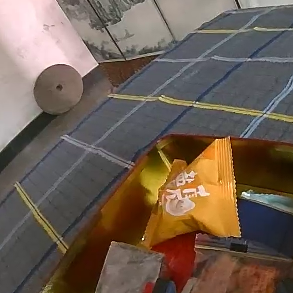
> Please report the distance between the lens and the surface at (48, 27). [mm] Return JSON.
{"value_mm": 2792}
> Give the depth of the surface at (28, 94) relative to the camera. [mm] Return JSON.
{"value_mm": 2870}
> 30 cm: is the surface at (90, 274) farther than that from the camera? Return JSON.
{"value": false}
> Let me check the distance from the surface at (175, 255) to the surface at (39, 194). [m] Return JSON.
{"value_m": 0.290}
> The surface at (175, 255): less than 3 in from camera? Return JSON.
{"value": false}
